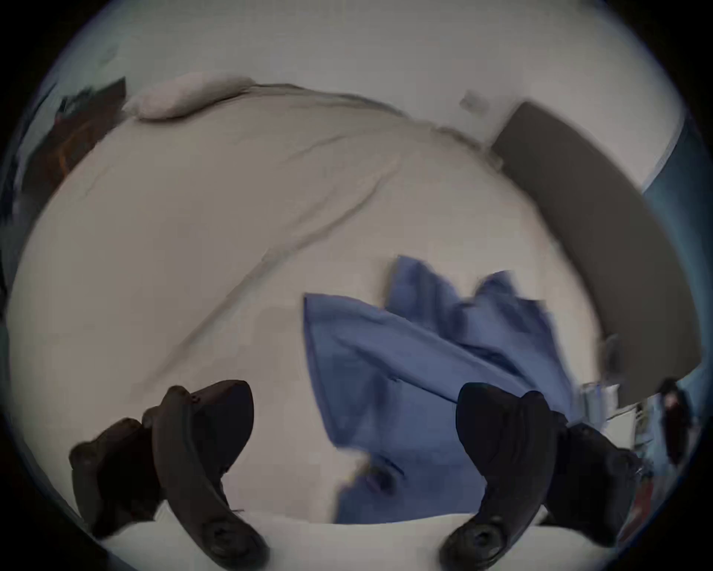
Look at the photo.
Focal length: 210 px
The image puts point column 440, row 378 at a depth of 174 millimeters.
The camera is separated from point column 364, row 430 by 152 millimeters.
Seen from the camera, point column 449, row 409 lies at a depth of 171 millimeters.
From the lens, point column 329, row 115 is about 468 millimeters away.
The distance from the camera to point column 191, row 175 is 250 millimeters.
